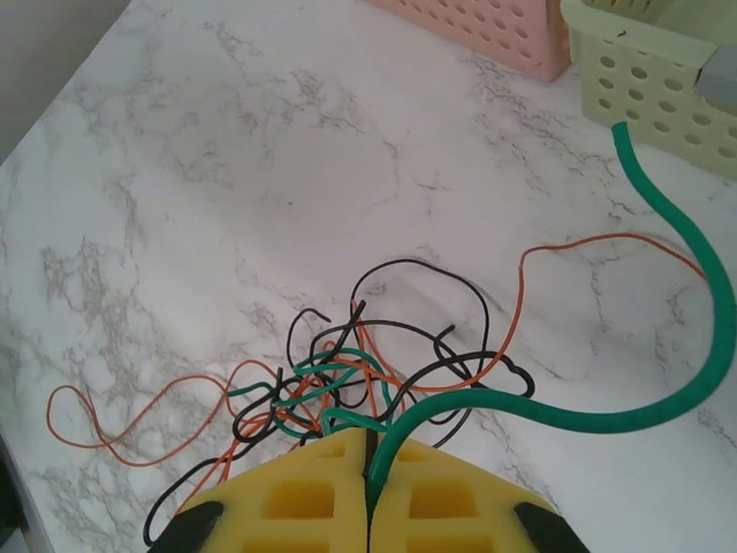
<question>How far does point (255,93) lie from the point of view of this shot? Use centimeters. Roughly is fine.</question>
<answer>37 cm.</answer>
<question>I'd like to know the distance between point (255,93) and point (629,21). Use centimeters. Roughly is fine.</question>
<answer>28 cm.</answer>
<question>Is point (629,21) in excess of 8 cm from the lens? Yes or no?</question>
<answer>Yes.</answer>
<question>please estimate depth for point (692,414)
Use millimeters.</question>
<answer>194 mm.</answer>
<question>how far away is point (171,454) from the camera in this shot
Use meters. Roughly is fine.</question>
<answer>0.29 m.</answer>
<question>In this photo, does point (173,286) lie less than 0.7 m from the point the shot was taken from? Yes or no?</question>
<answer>Yes.</answer>
